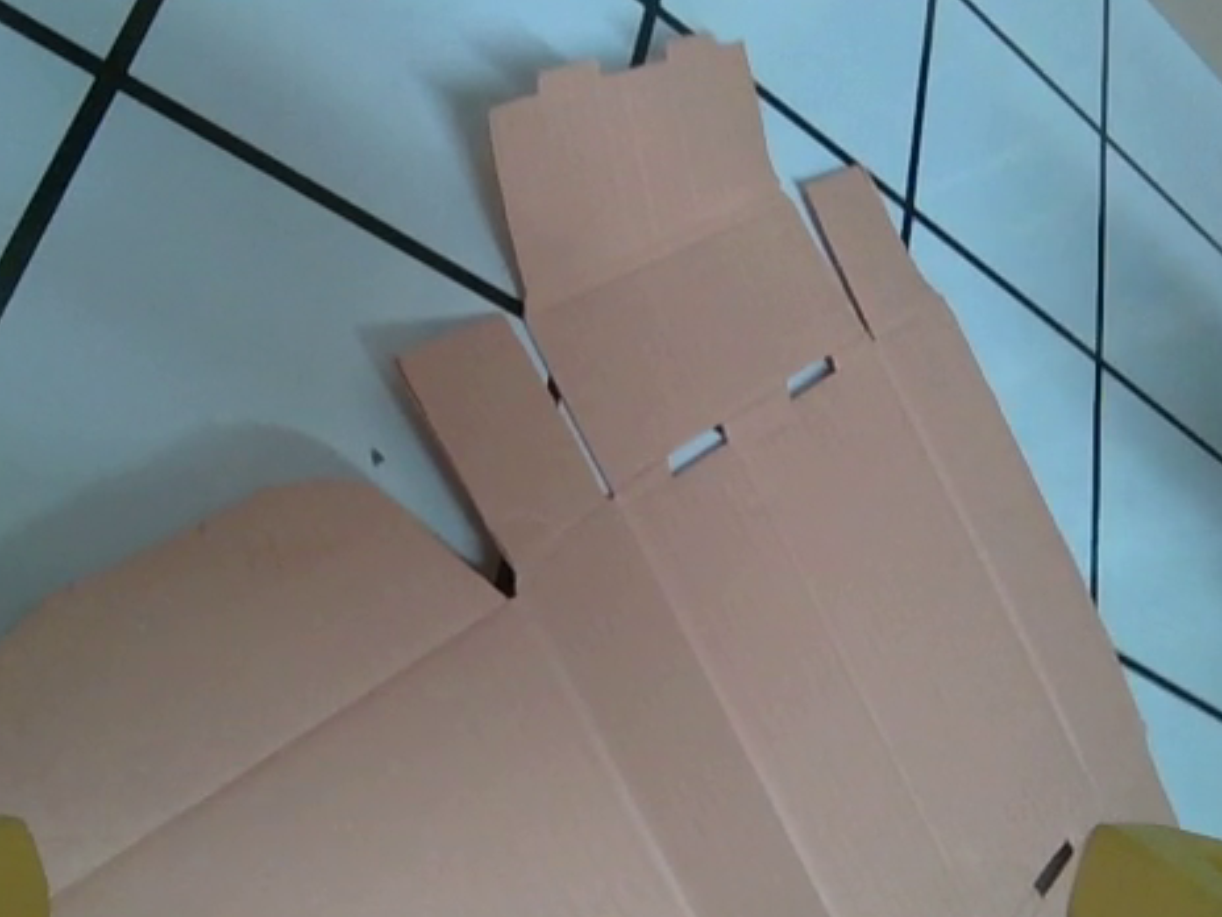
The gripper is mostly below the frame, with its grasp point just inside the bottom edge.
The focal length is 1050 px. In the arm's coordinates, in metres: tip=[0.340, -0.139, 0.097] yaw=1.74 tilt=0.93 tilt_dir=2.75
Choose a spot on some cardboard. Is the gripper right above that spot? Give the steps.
Cardboard: pixel (691, 828)
Going straight down, the gripper lands at: (229, 838)
Offset right in the image ≈ 0.095 m
Offset up in the image ≈ 0.000 m
Image right, in the arm's axes = (cos(yaw), sin(yaw)) = (cos(1.74), sin(1.74)) = (-0.168, 0.986)
Image up, in the arm's axes = (-sin(yaw), cos(yaw)) = (-0.986, -0.168)
Move = offset right × image right + offset up × image up = 0.095 × (-0.168, 0.986) + 0.000 × (-0.986, -0.168) = (-0.016, 0.094) m
New position = tip + move = (0.340, -0.139) + (-0.016, 0.094) = (0.324, -0.045) m
Length of the move = √((-0.016)² + 0.094²) = 0.095 m
Lined up (within 0.02 m)? 0.095 ≥ 0.02, so no
